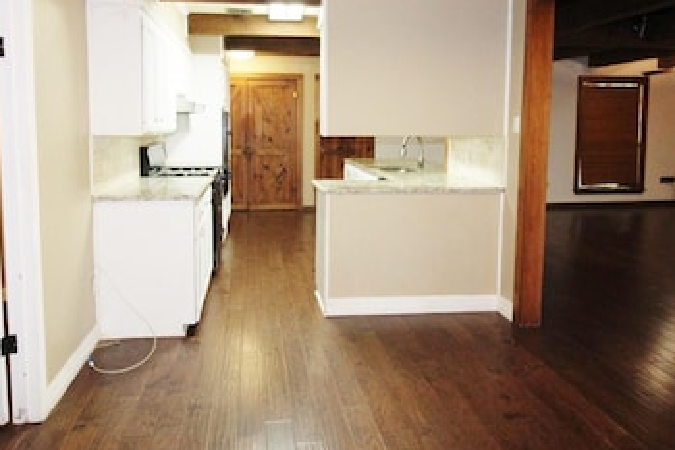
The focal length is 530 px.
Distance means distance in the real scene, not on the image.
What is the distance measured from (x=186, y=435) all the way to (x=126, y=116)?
75.1 inches

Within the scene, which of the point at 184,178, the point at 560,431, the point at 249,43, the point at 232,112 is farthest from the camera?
the point at 232,112

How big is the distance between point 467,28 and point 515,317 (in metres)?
2.07

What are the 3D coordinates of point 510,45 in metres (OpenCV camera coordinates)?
(1.25, -1.32, 3.76)

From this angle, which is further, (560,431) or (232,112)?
(232,112)

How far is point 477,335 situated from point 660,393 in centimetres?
106

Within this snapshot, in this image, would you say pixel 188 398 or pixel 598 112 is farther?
pixel 598 112

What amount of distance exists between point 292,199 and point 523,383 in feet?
19.4

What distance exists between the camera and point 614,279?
193 inches

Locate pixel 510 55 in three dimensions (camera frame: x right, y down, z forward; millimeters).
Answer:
(1253, -1249, 3777)

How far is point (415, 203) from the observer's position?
3.85 metres

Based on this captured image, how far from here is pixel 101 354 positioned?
3226mm

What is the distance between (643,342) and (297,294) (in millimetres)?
2437

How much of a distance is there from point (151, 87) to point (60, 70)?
2.60ft

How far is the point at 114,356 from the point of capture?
3.21 meters

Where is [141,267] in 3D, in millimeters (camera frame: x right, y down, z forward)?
(-1248, 254, 3371)

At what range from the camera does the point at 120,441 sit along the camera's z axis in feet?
7.82

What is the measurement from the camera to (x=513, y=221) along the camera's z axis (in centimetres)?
377

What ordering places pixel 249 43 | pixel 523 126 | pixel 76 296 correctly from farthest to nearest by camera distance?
pixel 249 43 → pixel 523 126 → pixel 76 296

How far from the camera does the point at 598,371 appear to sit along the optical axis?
311 cm

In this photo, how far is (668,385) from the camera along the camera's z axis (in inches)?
117

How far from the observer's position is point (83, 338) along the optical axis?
3.13 metres

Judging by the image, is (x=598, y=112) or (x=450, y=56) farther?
(x=598, y=112)
